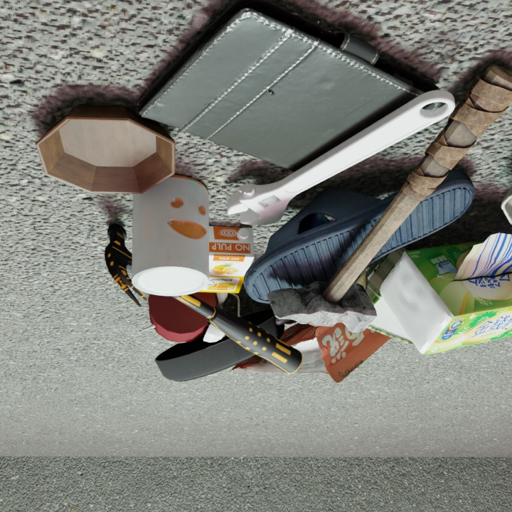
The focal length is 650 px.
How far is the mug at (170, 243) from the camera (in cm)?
68.9
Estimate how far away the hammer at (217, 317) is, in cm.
80.2
